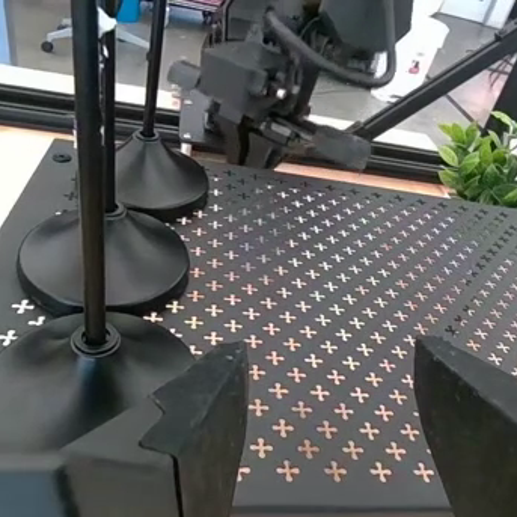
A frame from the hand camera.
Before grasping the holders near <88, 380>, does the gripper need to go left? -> yes
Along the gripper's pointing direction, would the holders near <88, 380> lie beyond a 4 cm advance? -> no
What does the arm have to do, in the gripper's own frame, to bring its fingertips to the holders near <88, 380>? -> left by 6.8 cm, then down by 2.0 cm, then forward by 2.4 cm
